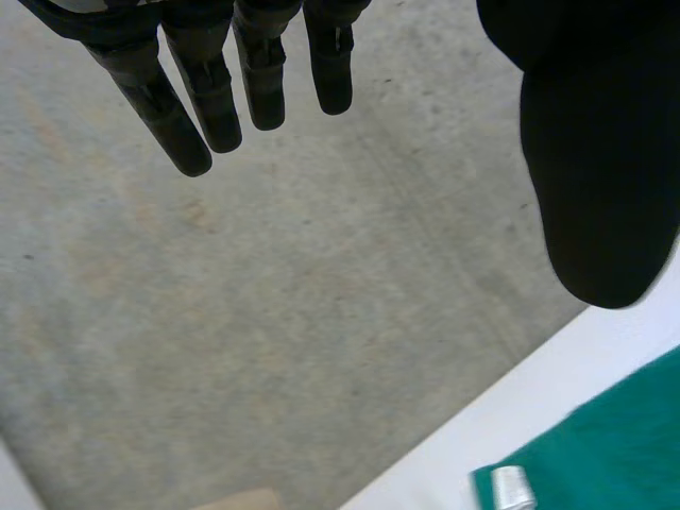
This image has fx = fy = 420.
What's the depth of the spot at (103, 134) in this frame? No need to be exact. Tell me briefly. Around 546mm.
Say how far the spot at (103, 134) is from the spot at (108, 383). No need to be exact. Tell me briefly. Looks like 321mm.
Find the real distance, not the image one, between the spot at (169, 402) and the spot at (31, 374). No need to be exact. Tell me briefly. My estimate is 169mm.
